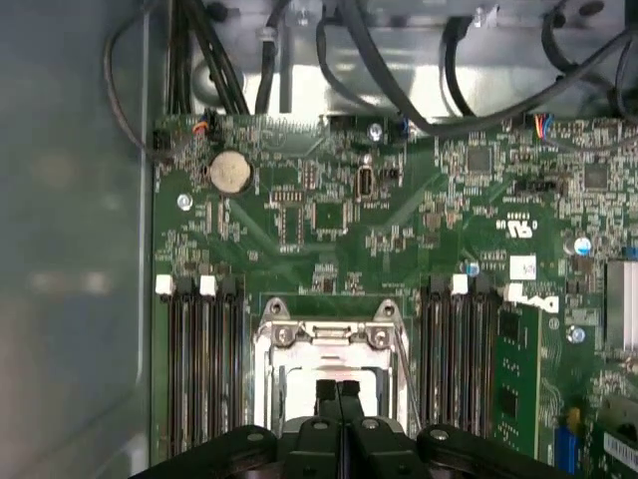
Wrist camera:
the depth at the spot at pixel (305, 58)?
21.1 cm

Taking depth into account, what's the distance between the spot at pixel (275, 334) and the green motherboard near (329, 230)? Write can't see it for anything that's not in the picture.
5.7 cm

